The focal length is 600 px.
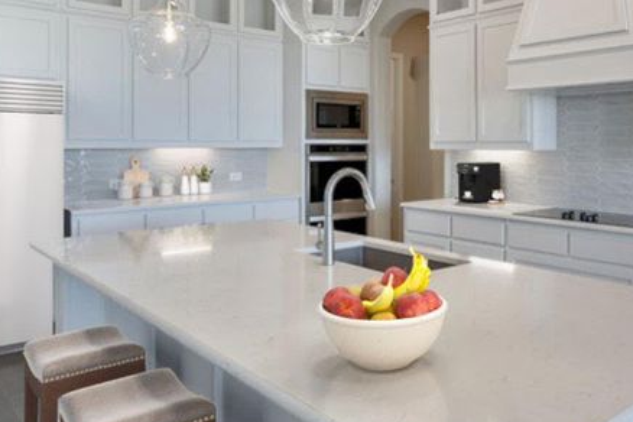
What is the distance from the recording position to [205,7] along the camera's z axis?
5183 millimetres

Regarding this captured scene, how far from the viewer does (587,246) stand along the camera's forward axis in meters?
3.28

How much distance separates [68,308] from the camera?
2.93 m

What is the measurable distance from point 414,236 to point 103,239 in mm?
2386

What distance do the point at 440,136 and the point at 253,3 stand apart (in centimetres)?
212

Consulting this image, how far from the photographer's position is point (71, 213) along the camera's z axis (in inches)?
173

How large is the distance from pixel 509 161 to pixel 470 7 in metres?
1.19

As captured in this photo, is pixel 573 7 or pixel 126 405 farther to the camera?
pixel 573 7

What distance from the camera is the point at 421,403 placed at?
1076mm

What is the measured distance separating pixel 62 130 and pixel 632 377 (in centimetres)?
392

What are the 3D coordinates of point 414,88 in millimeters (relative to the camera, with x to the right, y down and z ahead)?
(1125, -1391, 6644)

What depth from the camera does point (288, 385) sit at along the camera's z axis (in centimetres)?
119

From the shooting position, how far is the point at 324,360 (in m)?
1.31

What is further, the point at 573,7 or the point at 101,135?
the point at 101,135

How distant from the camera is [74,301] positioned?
2.93m

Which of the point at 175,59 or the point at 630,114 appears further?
the point at 630,114

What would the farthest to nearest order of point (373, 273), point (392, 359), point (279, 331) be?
point (373, 273) → point (279, 331) → point (392, 359)

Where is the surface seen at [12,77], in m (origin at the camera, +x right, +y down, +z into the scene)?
(-2.01, -0.92, 4.36)

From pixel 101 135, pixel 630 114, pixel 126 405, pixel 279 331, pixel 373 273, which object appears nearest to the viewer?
pixel 279 331

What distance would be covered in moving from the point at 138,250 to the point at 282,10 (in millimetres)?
1207

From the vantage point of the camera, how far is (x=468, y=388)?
1.13 meters

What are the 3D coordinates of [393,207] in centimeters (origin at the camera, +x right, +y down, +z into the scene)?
(81, -5, 610)

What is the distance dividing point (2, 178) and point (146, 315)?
2.80 m
